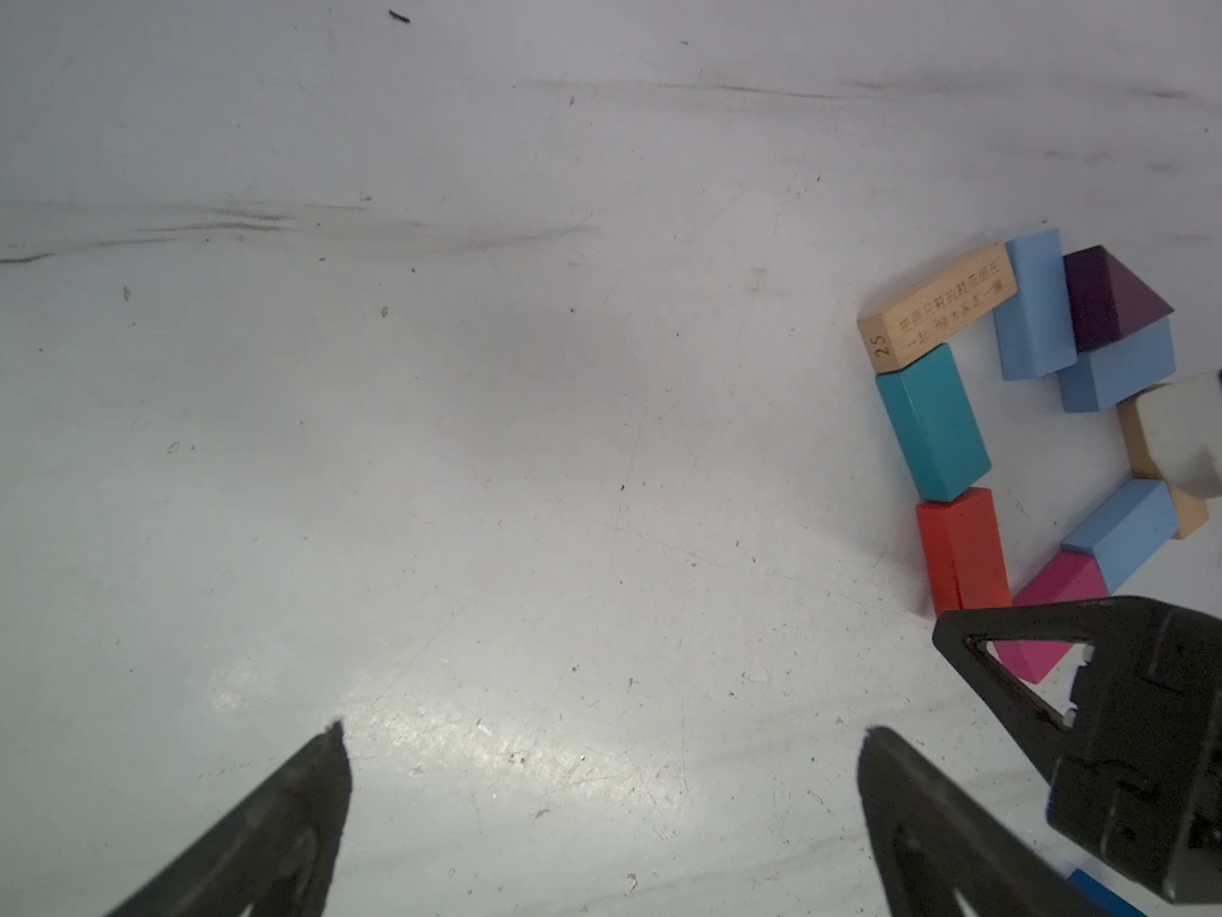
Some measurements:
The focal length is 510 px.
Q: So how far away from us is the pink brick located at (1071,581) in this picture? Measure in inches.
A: 9.7
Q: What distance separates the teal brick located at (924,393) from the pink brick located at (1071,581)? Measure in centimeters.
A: 12.3
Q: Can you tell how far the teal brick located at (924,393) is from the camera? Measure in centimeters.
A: 21.8
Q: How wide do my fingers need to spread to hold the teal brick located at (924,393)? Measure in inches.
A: 1.3
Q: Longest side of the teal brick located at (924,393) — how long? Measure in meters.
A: 0.059
